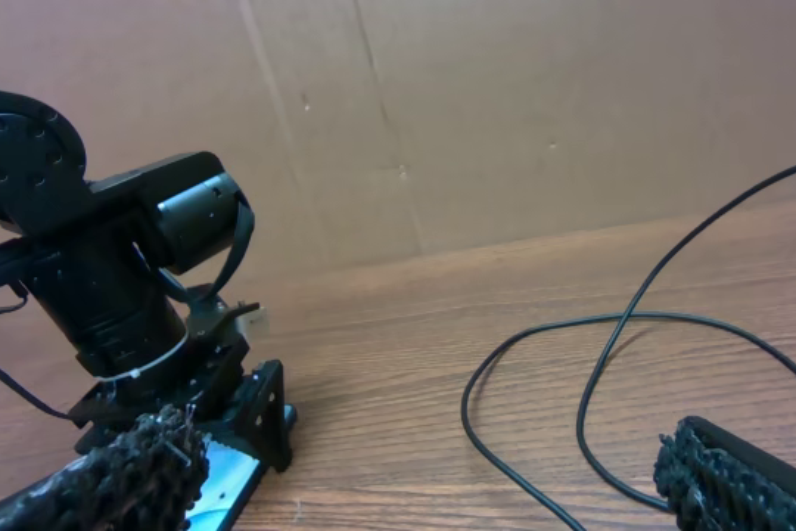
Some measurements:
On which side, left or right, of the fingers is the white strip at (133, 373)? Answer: left
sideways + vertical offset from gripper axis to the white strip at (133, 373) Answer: 18.8 cm to the left, 10.9 cm down
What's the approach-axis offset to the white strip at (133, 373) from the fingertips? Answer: 16.0 cm
